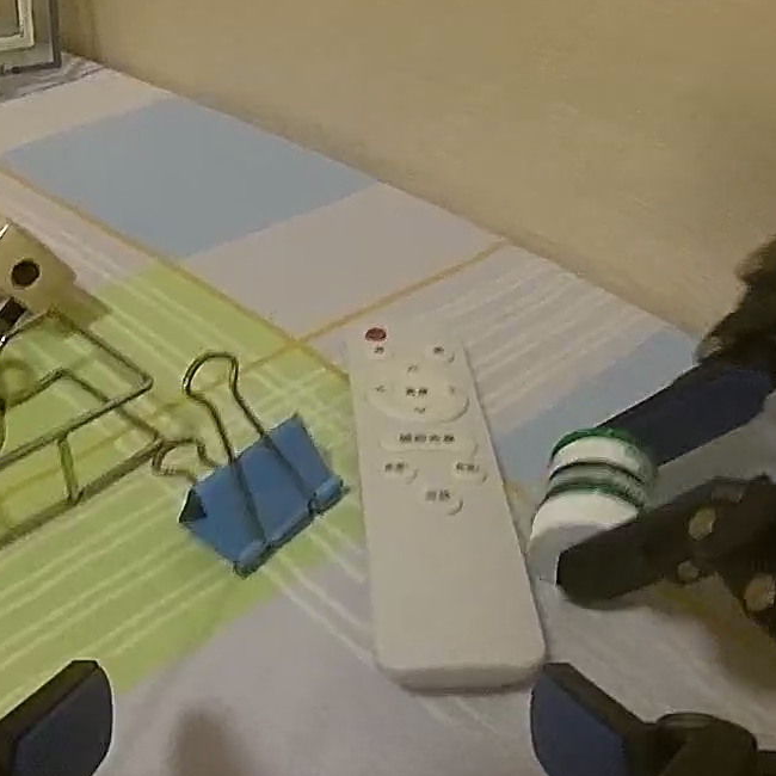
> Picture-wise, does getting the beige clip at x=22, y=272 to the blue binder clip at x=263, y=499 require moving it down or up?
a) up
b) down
b
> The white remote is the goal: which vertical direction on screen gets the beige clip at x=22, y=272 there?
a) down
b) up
a
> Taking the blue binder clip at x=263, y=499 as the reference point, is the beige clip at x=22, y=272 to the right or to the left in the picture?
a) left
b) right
a
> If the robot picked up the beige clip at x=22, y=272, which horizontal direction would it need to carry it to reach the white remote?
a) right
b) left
a
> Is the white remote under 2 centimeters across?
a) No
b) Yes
a
